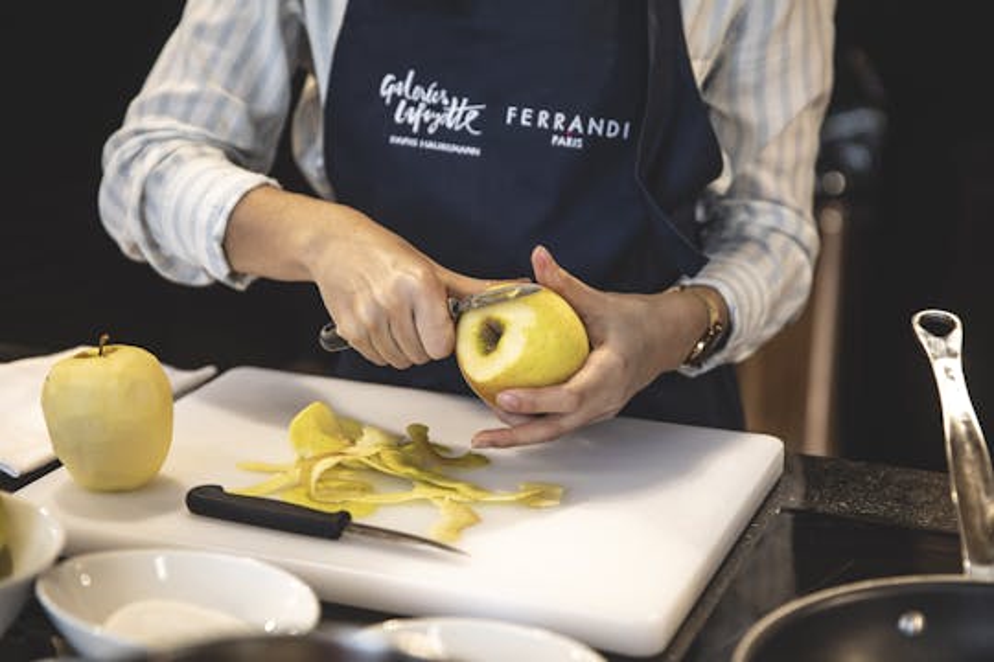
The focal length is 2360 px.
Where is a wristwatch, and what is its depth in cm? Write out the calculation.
Pixel: (711, 330)
Edge pixels: (700, 366), (705, 287)
Apparent size = sqrt((705 - 700)^2 + (366 - 287)^2) = 79 px
Real size: about 5.2 cm
Distance = focal length * real size / apparent size = 2360 * 5.2 / 79 = 155.3 cm
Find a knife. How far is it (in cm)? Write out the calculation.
Pixel: (293, 519)
Edge pixels: (186, 497), (466, 552)
Apparent size = sqrt((466 - 186)^2 + (552 - 497)^2) = 285 px
Real size: about 16.0 cm
Distance = focal length * real size / apparent size = 2360 * 16.0 / 285 = 132.5 cm
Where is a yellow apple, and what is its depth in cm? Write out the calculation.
Pixel: (109, 416)
Edge pixels: (102, 337), (122, 490)
Apparent size = sqrt((122 - 102)^2 + (490 - 337)^2) = 154 px
Real size: about 8.8 cm
Distance = focal length * real size / apparent size = 2360 * 8.8 / 154 = 134.9 cm
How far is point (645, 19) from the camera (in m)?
1.565
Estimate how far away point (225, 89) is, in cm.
161.8
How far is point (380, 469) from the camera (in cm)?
139.7
